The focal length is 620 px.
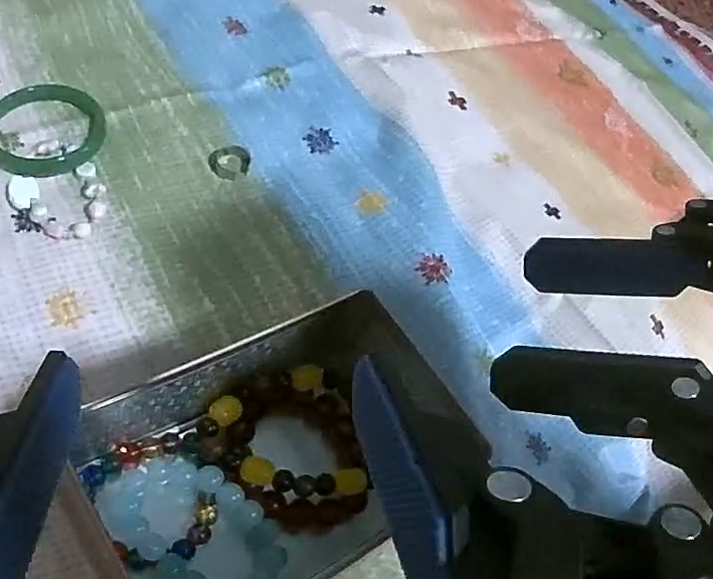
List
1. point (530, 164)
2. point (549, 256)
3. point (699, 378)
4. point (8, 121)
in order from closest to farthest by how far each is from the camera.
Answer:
point (699, 378) → point (549, 256) → point (8, 121) → point (530, 164)

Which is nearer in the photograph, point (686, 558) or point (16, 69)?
point (686, 558)

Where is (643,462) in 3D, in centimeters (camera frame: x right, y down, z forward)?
(18.5, 11.1, 35.3)

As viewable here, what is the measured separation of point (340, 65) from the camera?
0.443m

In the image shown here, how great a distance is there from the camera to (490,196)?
0.426m

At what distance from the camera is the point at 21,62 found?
1.101ft

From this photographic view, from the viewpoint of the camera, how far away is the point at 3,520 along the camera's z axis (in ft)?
0.233

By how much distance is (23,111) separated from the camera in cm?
31.8

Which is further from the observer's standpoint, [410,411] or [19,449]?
[410,411]

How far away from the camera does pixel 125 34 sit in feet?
1.257

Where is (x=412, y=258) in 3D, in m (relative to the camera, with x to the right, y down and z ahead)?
(0.033, -0.017, 0.359)

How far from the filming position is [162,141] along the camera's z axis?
0.346 m

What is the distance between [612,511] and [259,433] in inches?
8.47

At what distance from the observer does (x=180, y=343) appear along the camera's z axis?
286 millimetres

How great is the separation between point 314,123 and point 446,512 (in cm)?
35.3

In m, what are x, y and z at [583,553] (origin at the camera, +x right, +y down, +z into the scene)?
(0.033, 0.037, 0.077)

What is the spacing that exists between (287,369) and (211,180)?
13.0 cm

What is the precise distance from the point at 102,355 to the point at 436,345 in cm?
17.5

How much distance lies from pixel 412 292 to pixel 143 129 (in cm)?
18.6

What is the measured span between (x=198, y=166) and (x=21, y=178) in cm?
10.3

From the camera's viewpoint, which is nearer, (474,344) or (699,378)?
(699,378)

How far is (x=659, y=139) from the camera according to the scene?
1.912 ft

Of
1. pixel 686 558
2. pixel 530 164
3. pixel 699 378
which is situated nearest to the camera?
pixel 686 558
